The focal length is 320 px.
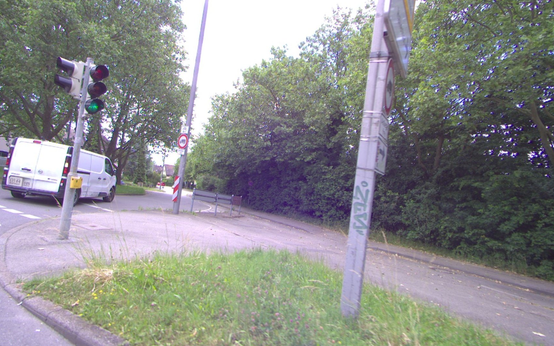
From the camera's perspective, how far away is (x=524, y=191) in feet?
38.7

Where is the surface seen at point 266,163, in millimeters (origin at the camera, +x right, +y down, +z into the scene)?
(-838, -702, 25857)

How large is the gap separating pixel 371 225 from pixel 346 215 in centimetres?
1678

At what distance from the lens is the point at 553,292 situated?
900 cm

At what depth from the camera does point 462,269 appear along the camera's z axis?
430 inches

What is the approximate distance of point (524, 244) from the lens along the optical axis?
11.4 meters

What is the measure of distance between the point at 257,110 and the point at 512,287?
64.3 ft

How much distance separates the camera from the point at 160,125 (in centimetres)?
2717

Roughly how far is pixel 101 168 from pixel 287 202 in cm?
1378

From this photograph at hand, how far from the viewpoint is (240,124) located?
29003 mm

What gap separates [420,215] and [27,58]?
1857 centimetres

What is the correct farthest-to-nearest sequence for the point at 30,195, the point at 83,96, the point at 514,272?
1. the point at 514,272
2. the point at 30,195
3. the point at 83,96

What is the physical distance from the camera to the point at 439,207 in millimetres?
14724

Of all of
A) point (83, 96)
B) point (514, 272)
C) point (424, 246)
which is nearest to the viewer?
point (83, 96)

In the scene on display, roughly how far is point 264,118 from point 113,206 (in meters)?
11.8

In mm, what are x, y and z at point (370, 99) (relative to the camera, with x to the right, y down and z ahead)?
(1030, -779, 3584)

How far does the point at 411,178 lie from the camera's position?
16.7m

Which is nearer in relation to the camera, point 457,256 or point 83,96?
point 83,96

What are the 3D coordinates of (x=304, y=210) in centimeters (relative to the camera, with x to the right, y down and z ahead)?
(191, 254, 2225)

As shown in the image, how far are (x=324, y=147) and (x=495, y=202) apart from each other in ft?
39.9

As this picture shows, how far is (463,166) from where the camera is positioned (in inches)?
591

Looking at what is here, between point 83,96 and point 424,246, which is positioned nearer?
point 83,96

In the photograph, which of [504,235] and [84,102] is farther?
[504,235]
